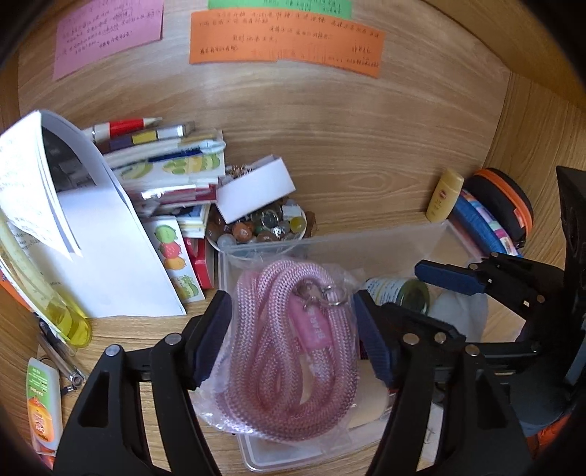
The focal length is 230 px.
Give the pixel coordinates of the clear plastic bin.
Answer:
(366, 244)

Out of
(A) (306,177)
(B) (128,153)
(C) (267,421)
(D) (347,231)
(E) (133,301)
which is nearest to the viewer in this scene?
(C) (267,421)

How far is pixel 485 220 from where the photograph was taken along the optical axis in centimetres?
26.2

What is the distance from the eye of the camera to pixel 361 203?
0.326m

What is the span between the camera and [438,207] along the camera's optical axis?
324mm

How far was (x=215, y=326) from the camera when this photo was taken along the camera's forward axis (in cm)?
8.6

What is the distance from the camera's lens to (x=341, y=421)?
0.236 ft

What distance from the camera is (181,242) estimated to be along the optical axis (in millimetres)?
158

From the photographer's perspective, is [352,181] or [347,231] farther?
[347,231]

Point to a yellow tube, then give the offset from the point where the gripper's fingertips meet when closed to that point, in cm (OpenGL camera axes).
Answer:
[443, 196], offset (25.1, 10.1, -17.8)

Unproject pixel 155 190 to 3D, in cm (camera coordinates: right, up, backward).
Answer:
(-8.9, 3.0, -12.4)

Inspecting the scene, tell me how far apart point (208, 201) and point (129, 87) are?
16.4 cm

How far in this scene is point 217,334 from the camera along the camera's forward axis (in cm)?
8.4

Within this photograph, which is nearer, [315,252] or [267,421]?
[267,421]

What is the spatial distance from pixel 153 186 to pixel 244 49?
15.8 cm

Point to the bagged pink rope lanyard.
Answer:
(293, 341)

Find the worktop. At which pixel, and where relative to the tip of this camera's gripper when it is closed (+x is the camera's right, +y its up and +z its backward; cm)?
[348,147], offset (7.0, 14.7, -13.0)

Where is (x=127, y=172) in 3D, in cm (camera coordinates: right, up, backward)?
(-12.1, 4.7, -12.7)

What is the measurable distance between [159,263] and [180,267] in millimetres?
23

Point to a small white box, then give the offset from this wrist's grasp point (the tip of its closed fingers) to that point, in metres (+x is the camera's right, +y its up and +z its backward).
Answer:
(256,189), offset (-0.031, 0.076, -0.061)

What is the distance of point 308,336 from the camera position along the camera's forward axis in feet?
0.364

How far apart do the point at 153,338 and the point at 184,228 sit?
12.1 cm
